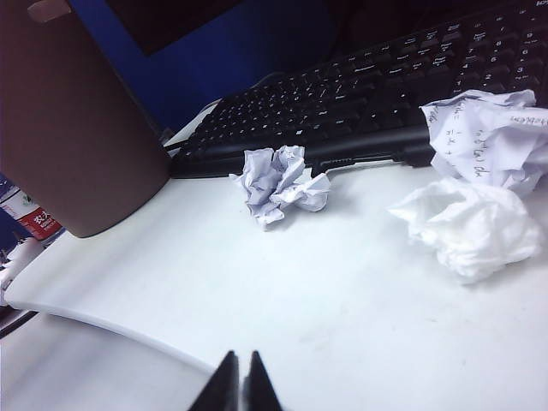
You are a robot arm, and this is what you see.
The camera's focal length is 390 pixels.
Camera distance of the surface at (252, 187)?
28.2 cm.
From where this photo was taken, how far away is the surface at (133, 262)?
36.6 cm.
distance from camera to the surface at (223, 43)?
64.0 cm.
quick check: the surface at (92, 37) or the surface at (469, 363) closer to cam?
The surface at (469, 363).
Given 20 cm, is the surface at (390, 384) nearer the camera than that? (yes/no)
Yes.
